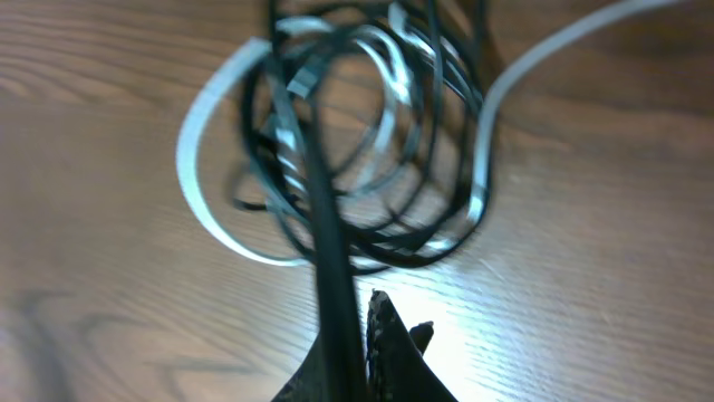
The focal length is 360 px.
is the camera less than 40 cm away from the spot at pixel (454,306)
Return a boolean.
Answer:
True
